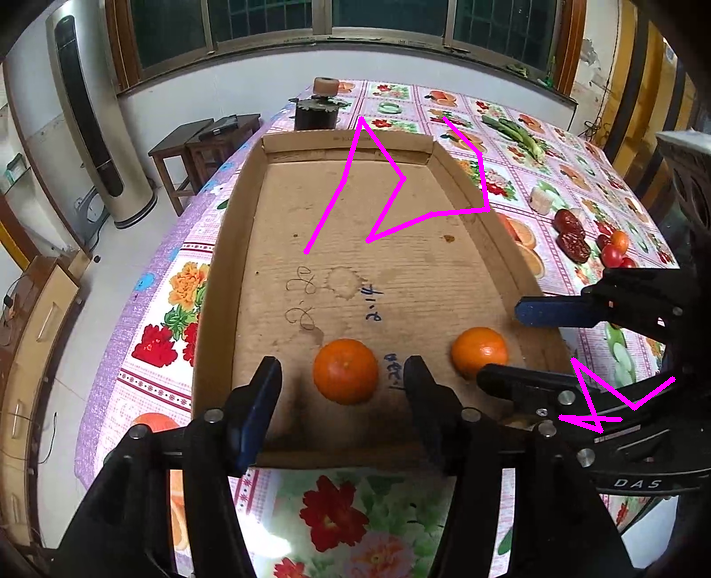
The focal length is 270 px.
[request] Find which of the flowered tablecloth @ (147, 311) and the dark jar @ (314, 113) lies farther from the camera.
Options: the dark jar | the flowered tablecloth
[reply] the dark jar
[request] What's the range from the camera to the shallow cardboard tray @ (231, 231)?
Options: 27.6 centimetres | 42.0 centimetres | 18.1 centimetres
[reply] 18.1 centimetres
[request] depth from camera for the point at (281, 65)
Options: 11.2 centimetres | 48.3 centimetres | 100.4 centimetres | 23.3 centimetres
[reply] 100.4 centimetres
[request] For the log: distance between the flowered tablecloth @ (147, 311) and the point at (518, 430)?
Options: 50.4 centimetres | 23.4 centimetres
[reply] 23.4 centimetres
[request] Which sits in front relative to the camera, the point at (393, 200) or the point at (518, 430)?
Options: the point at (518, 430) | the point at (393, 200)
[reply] the point at (518, 430)
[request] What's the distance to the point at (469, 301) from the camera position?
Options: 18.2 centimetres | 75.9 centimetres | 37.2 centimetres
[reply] 18.2 centimetres
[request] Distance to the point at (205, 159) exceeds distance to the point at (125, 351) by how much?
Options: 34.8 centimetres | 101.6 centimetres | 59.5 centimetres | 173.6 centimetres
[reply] 101.6 centimetres
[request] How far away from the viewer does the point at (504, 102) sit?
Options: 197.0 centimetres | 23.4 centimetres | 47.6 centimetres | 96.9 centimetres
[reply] 96.9 centimetres
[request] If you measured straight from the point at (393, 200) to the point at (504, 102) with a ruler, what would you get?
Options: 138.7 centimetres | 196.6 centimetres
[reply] 138.7 centimetres
